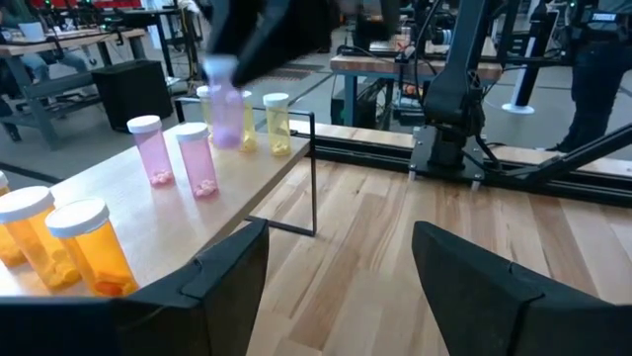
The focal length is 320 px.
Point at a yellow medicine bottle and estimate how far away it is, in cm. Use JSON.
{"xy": [27, 204], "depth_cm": 17.2}
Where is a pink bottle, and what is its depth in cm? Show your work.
Location: (143, 127)
Endpoints: (141, 117), (164, 185)
Size in pixels = sqrt((164 - 141)**2 + (185 - 117)**2) = 72 px
True size ~ 6.5 cm
Distance from the camera = focal length * true size / size in pixels = 320 * 6.5 / 72 = 28.9 cm
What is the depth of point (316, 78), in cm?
389.7
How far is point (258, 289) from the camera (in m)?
0.090
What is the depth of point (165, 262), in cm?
21.4
